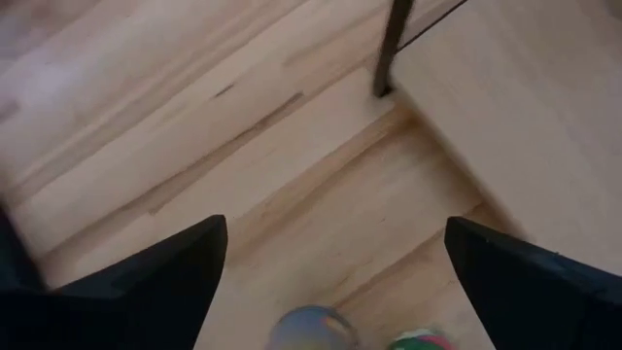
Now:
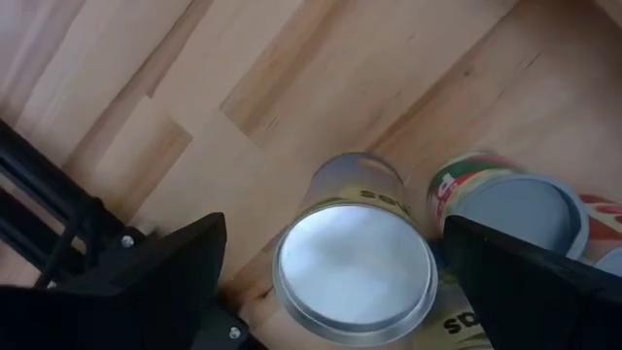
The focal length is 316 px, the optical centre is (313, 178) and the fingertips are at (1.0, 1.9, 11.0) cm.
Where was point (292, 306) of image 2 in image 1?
out of view
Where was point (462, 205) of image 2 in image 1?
out of view
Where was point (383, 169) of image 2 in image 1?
[344, 330]
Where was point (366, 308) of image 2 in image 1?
out of view
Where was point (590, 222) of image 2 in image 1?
out of view
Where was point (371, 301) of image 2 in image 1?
out of view
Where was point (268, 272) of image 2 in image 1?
out of view
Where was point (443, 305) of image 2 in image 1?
out of view
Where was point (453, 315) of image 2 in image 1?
out of view
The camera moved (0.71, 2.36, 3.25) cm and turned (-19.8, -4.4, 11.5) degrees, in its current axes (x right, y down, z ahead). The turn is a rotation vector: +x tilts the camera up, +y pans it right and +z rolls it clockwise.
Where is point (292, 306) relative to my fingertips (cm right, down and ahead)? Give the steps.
Match in image 1: out of view, so can't triangulate
Estimated depth: about 13.8 cm
Right of the camera = (x - centre x) * depth / focal length = (292 - 313) * 13.8 / 316 = -0.9 cm
Down from the camera = (y - centre y) * depth / focal length = (306 - 178) * 13.8 / 316 = 5.6 cm
From the fingertips = (right, down, depth) - fingertips = (-0.9, 5.6, 13.8) - (1.0, 1.9, 11.0) = (-1.9, 3.7, 2.8) cm
Would the fingertips close on that exact spot? no
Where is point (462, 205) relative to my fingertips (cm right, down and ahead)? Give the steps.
Match in image 1: out of view, so can't triangulate
Estimated depth: about 15.6 cm
Right of the camera = (x - centre x) * depth / focal length = (462 - 313) * 15.6 / 316 = 7.4 cm
Down from the camera = (y - centre y) * depth / focal length = (205 - 178) * 15.6 / 316 = 1.3 cm
From the fingertips = (right, down, depth) - fingertips = (7.4, 1.3, 15.6) - (1.0, 1.9, 11.0) = (6.4, -0.6, 4.6) cm
Would the fingertips close on that exact spot? no
